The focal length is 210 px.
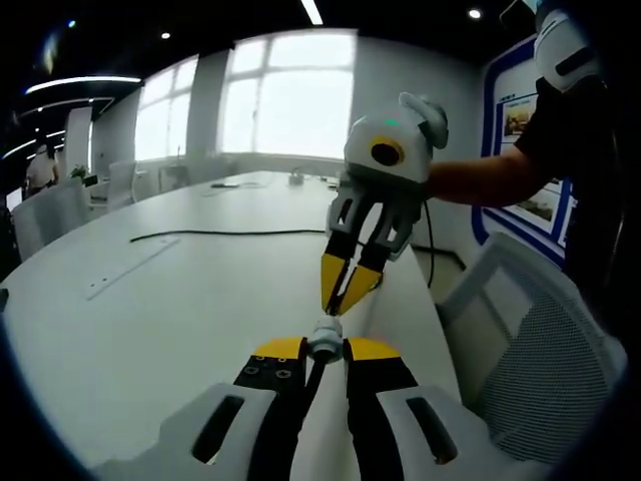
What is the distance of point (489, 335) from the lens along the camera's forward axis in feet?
0.660

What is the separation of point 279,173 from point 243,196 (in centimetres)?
100.1

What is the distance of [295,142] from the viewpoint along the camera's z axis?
231.3 centimetres

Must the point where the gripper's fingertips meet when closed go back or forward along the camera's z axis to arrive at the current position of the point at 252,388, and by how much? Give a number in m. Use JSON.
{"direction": "back", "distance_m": 0.057}

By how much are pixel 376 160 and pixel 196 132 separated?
3.377m

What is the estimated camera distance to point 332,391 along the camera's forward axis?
0.176 meters

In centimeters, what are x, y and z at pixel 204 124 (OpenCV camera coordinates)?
(-173.5, -170.1, 237.1)

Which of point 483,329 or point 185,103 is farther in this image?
point 185,103

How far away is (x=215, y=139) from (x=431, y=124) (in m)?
3.100

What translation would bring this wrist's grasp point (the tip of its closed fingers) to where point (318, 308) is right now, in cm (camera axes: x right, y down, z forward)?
(-1.2, 3.7, 18.2)

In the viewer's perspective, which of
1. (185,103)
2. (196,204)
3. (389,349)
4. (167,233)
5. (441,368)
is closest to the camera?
(389,349)

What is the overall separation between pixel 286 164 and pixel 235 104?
3.933 feet

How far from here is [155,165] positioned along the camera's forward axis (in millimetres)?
2519

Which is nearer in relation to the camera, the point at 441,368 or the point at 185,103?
the point at 441,368

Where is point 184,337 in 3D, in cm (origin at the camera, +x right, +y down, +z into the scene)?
(-17.5, 11.9, 20.3)

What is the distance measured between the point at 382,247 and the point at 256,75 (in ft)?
9.899

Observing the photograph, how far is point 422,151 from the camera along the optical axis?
5.49 inches

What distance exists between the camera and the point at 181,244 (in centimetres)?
42.2

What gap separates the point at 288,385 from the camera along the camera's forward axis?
2.49 inches

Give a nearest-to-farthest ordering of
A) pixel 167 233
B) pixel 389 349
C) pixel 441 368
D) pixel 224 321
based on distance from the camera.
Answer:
pixel 389 349, pixel 441 368, pixel 224 321, pixel 167 233

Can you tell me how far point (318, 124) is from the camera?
7.132 ft

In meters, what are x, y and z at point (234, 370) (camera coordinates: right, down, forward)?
(-0.096, 0.137, 0.182)

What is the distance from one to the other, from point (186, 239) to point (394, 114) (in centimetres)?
50.7

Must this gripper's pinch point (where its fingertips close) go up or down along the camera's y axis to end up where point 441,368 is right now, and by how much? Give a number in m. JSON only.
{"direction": "down", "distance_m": 0.098}

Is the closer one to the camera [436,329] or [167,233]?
[436,329]

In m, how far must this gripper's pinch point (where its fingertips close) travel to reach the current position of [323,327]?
0.011

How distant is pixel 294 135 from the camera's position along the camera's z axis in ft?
7.476
